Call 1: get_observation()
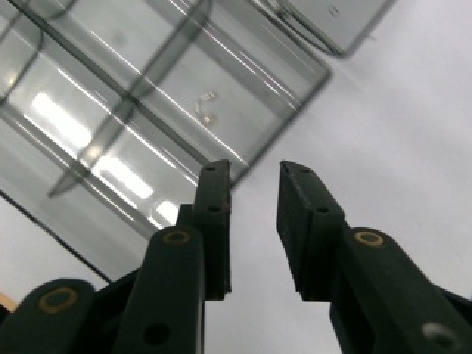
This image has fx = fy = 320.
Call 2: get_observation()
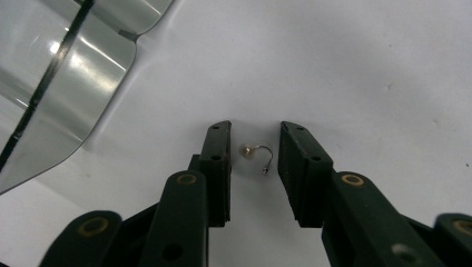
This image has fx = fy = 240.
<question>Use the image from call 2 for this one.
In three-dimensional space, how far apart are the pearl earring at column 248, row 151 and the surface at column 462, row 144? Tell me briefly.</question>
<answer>Just about 0.097 metres.</answer>
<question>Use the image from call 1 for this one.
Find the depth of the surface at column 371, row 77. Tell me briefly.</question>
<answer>0.162 metres or so.</answer>
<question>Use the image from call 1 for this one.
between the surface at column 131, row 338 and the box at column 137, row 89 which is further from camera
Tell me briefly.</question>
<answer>Farther: the box at column 137, row 89</answer>
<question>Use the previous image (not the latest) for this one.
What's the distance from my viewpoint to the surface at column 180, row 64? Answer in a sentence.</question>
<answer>That's 0.161 metres.</answer>
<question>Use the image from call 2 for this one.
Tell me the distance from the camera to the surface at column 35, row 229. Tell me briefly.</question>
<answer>Maybe 0.119 metres.</answer>
